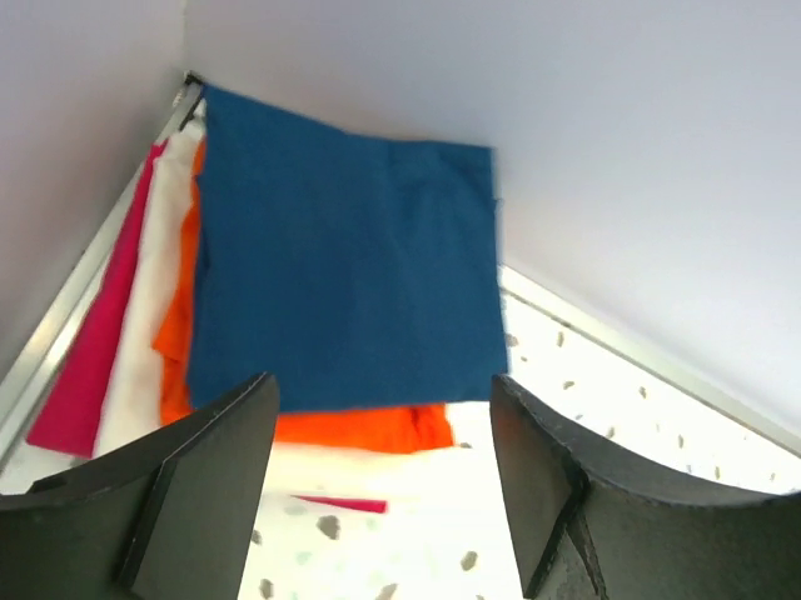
How wide should I open the fingers to get around the navy cloth @ (346,281)?
(1) 113 mm (2) 206 mm (3) 379 mm
Answer: (2) 206 mm
How far away does the navy cloth @ (346,281) sit from the point where this was shot?
(1) 316 mm (2) 199 mm (3) 501 mm
Answer: (1) 316 mm
